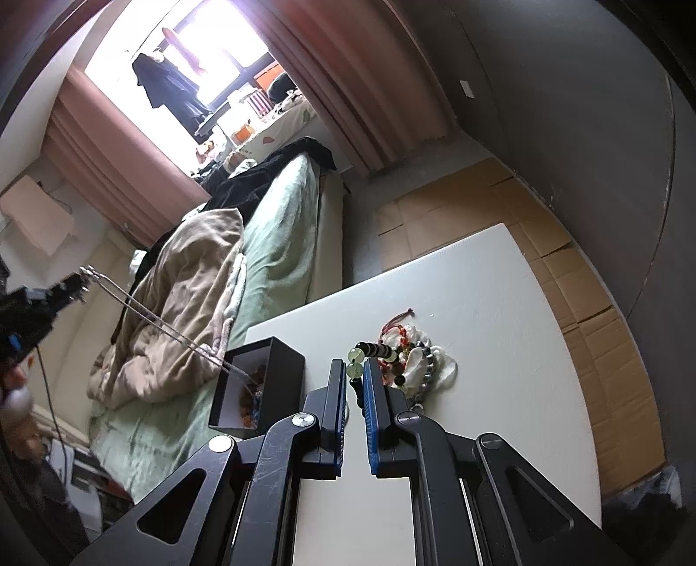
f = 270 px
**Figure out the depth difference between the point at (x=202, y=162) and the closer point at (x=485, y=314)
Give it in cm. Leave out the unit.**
179.7

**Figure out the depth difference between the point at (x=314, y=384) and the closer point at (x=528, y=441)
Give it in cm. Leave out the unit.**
15.8

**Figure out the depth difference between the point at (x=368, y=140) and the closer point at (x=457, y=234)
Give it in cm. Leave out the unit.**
40.6

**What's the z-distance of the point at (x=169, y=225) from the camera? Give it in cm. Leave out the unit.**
173.6

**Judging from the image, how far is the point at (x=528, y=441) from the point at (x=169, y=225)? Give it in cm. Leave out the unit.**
236.2

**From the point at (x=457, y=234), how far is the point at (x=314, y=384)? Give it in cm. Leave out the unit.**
81.7

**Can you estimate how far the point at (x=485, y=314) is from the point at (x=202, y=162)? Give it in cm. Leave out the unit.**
272.2

